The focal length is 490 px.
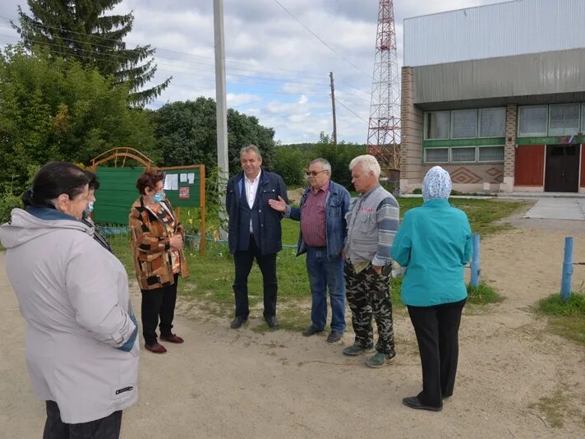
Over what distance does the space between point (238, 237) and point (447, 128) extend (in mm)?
22414

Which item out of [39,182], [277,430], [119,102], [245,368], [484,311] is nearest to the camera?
[39,182]

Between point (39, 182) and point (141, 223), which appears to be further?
point (141, 223)

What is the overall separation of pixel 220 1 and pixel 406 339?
22.7 feet

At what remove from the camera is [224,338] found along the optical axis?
4.90 m

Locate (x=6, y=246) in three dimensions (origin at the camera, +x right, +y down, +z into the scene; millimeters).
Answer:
(-1147, 107, 1942)

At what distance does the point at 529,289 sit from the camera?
667 cm

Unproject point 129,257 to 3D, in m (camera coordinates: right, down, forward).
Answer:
(-2.92, 0.68, 8.72)

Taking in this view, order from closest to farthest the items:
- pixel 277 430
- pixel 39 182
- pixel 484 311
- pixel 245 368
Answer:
pixel 39 182 → pixel 277 430 → pixel 245 368 → pixel 484 311

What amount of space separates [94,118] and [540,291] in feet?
37.9

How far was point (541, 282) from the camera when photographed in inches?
280

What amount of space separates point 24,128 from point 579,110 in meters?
22.6

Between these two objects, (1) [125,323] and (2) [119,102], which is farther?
(2) [119,102]

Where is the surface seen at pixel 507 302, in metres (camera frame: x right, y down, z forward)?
(2.62, 1.01, 6.02)

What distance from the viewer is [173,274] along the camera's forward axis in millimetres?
4496

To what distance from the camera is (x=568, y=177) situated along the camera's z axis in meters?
23.2

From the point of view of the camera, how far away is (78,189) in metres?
2.06

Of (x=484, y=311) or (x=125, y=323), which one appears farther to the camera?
(x=484, y=311)

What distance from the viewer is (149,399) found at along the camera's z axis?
361 cm

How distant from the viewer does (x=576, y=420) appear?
3.26 meters

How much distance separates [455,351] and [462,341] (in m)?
1.24

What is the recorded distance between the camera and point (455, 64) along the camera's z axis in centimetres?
2297

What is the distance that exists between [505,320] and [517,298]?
108cm
